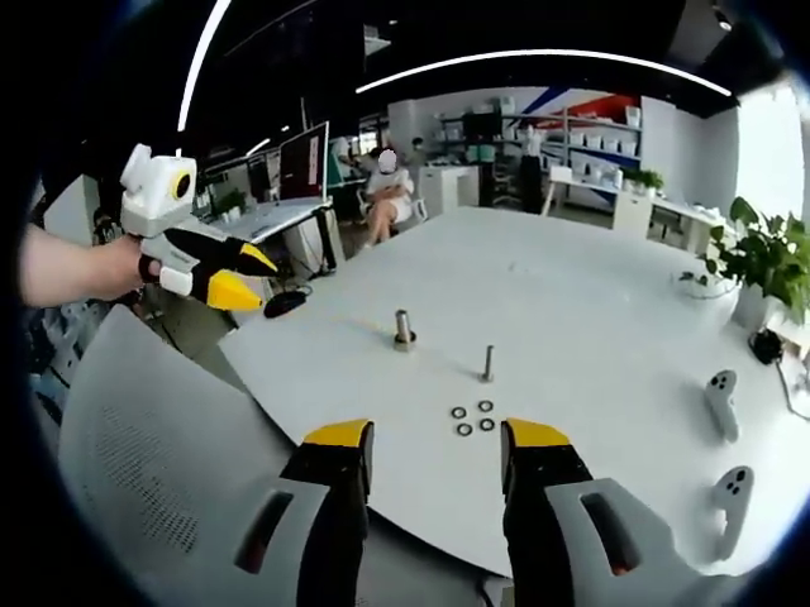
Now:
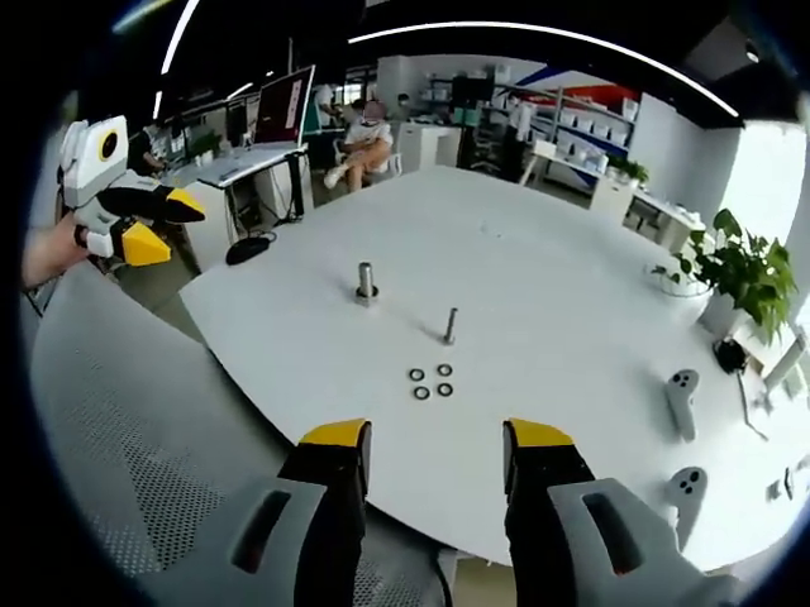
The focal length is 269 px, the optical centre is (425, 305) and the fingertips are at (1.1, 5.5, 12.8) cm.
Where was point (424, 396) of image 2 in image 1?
[467, 432]
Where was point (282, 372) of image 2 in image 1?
[327, 418]
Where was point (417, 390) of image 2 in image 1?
[459, 427]
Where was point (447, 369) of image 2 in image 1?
[488, 405]
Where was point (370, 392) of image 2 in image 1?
[412, 431]
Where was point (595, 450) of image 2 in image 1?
[637, 467]
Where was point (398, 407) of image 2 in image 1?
[440, 444]
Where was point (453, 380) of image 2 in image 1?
[494, 414]
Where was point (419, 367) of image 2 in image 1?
[461, 405]
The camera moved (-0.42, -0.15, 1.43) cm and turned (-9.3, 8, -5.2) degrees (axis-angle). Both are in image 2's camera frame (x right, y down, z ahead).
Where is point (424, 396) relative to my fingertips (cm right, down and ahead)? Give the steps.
In image 1: (467, 432)
Lens distortion: too large to triangulate
Estimated depth: about 28.9 cm
Right of the camera: about -0.2 cm
Down from the camera: about 10.2 cm
From the fingertips = (right, down, depth) - fingertips = (-0.2, 10.2, 28.9) - (1.1, 5.5, 12.8) = (-1.3, 4.7, 16.1) cm
If I closed now, would that point be between the fingertips? no
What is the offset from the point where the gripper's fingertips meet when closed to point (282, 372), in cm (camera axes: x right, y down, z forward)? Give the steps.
In image 1: (327, 418)
Lens distortion: too large to triangulate
Estimated depth: about 28.9 cm
Right of the camera: about -17.5 cm
Down from the camera: about 8.3 cm
From the fingertips = (right, down, depth) - fingertips = (-17.5, 8.3, 28.9) - (1.1, 5.5, 12.8) = (-18.6, 2.8, 16.1) cm
If I closed now, would that point be between the fingertips? no
